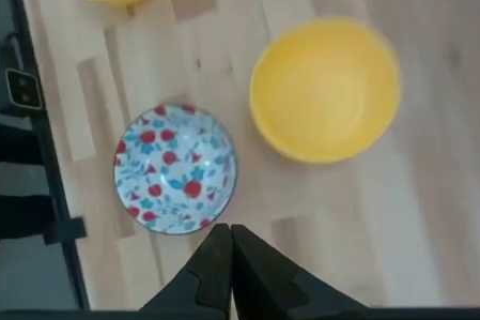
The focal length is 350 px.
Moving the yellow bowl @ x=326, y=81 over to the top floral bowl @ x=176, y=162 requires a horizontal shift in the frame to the left.
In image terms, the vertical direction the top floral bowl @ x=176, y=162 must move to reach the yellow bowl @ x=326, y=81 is up.
